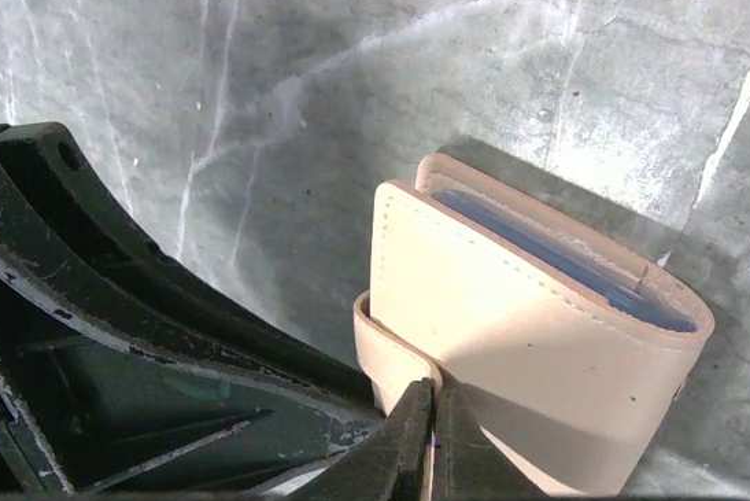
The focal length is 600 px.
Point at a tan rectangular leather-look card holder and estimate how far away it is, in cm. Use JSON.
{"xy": [569, 369], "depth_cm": 12.2}
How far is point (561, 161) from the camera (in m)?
0.125
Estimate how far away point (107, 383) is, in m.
0.146
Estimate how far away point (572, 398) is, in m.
0.125
